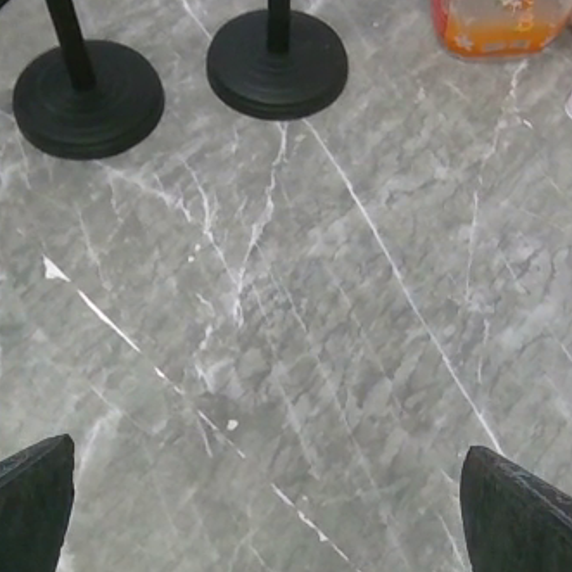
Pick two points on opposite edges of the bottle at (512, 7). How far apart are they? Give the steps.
True size ~ 10.3 cm
Edge pixels: (432, 7), (571, 7)
Size in pixels = 571 - 432 = 139 px
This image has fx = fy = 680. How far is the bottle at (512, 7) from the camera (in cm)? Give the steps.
Depth = focal length * true size / size in pixels = 680 * 10.3 / 139 = 50.4 cm
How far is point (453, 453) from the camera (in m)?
0.402
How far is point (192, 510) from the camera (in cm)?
38.2
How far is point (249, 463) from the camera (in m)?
0.395
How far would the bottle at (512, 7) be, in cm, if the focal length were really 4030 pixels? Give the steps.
Depth = focal length * true size / size in pixels = 4030 * 10.3 / 139 = 298.6 cm
